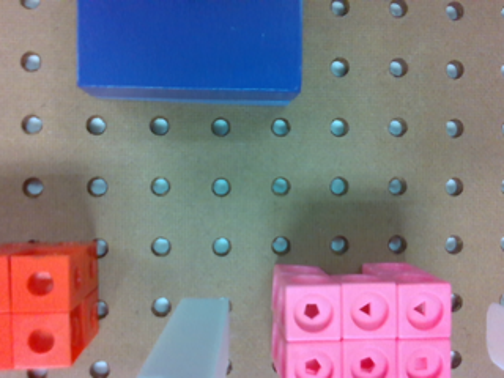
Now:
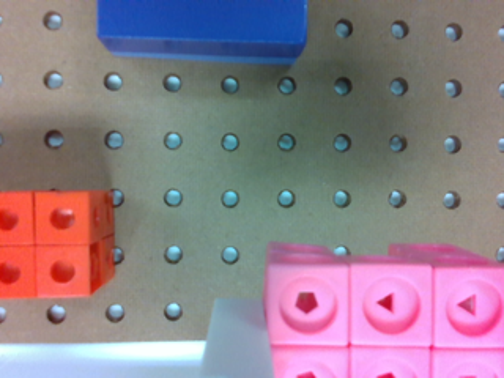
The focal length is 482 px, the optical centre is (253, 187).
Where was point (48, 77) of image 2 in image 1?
[26, 122]
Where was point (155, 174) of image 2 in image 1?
[141, 222]
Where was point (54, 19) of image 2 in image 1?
[32, 60]
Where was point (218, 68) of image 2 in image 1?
[207, 110]
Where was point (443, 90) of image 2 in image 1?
[444, 130]
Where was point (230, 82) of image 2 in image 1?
[221, 124]
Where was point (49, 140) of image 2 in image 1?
[28, 188]
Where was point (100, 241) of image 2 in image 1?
[81, 302]
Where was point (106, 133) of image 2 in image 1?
[89, 179]
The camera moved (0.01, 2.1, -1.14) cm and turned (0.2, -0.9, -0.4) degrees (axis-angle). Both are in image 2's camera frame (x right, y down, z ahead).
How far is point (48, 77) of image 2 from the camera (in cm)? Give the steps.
Match in image 1: (26, 122)
Lens distortion: small
With the camera's turn undone = (26, 122) rotated by (-0.2, 0.9, 0.4) degrees = (36, 123)
Shift in y = 123 - 77 = 46 px
Pixels from centre = 123 - 187 = -64 px
Depth = (focal length * move down - pixels from centre * move ahead) / shift = (482 * 2.1 - (-64) * (-1.14)) / 46 = (1012.2 - 72.96) / 46 = 939.24 / 46 = 20.4 cm
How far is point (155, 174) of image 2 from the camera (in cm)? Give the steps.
Match in image 1: (141, 222)
Lens distortion: small
With the camera's turn undone = (141, 222) rotated by (-0.2, 0.9, 0.4) degrees = (149, 223)
Shift in y = 223 - 174 = 49 px
Pixels from centre = 223 - 187 = 36 px
Depth = (focal length * move down - pixels from centre * move ahead) / shift = (482 * 2.1 - 36 * (-1.14)) / 49 = (1012.2 - (-41.04)) / 49 = 1053.24 / 49 = 21.5 cm
